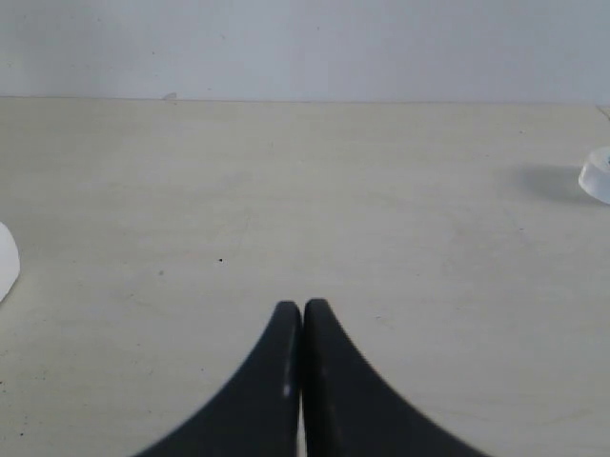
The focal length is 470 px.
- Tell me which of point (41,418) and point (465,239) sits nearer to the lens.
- Point (41,418), by the look of it.
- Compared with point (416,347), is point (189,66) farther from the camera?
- Yes
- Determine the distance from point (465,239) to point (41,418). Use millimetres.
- About 348 mm.
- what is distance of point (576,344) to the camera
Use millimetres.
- Roughly 332 mm from the viewpoint.
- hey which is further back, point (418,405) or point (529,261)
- Looks like point (529,261).
